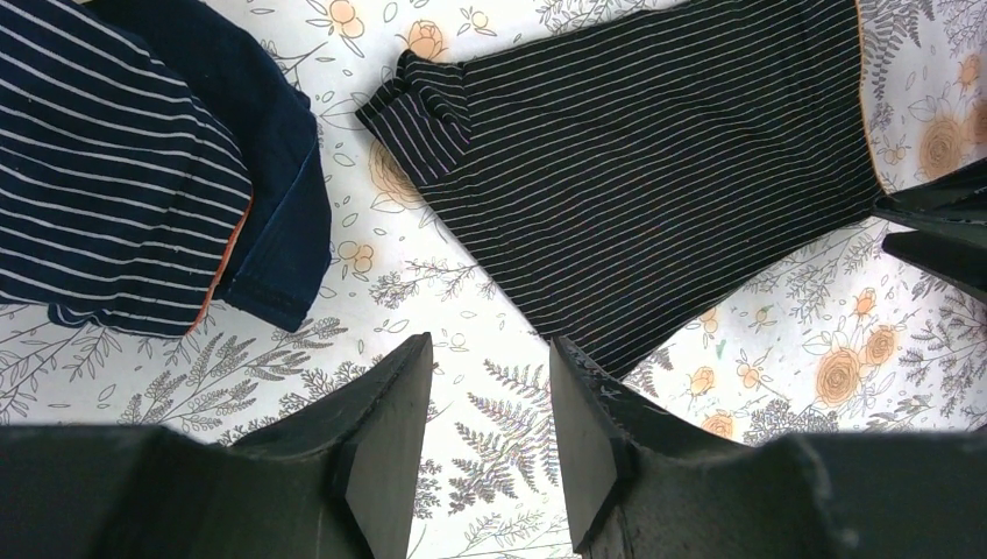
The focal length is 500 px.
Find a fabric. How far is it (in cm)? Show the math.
Location: (125, 183)
Endpoints: (125, 36), (125, 331)
Size in pixels = 331 - 36 = 295 px
Physical size ≈ 9.4 cm
Depth = focal length × physical size / size in pixels = 500 × 9.4 / 295 = 15.9 cm
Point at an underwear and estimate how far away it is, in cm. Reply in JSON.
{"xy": [207, 49], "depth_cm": 18.7}
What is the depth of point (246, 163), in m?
0.189
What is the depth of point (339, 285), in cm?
24.1
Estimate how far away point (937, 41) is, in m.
0.328
